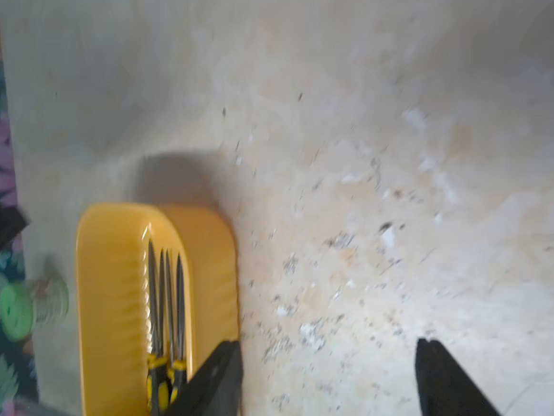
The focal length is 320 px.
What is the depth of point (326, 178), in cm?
25.5
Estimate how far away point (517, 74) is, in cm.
19.3
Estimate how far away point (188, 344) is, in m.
0.241
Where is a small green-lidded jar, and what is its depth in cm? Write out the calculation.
Pixel: (33, 301)
Endpoints: (29, 281), (39, 326)
Span in the image = sqrt((39 - 29)^2 + (326 - 281)^2) = 46 px
Physical span ≈ 5.8 cm
Depth = focal length * physical span / span in the image = 320 * 5.8 / 46 = 40.3 cm
